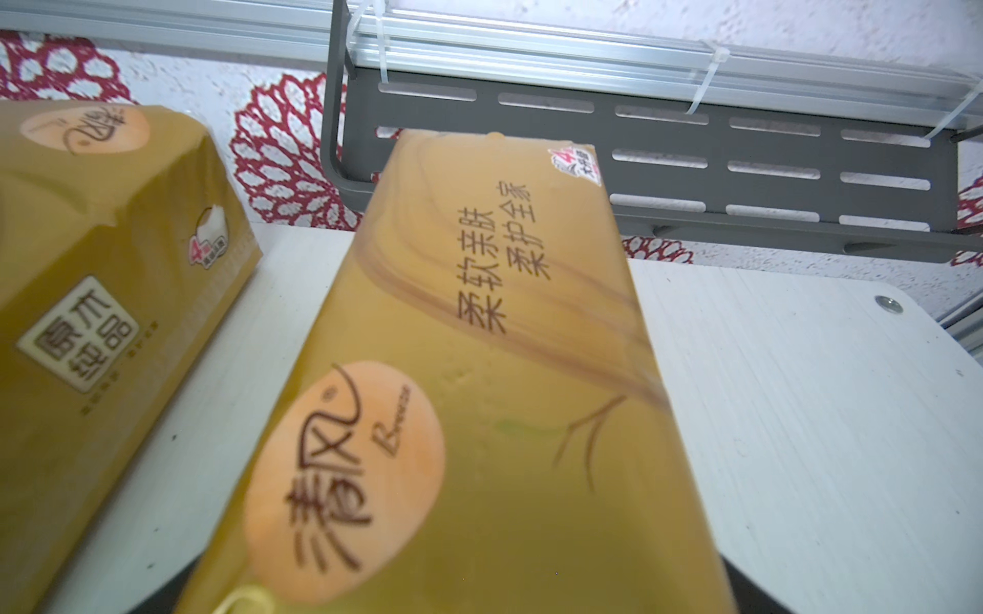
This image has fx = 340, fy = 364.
With depth held fixed, what translation aligns the gripper with the shelved gold pack at (131,252)? Report lengths in inches.
Answer:
4.3 inches left and 2.0 inches up, then it's aligned.
Determine the axial distance between the fingertips and the shelved gold pack at (131,252). Report lengths in inches.
Answer:
Looks like 1.8 inches.
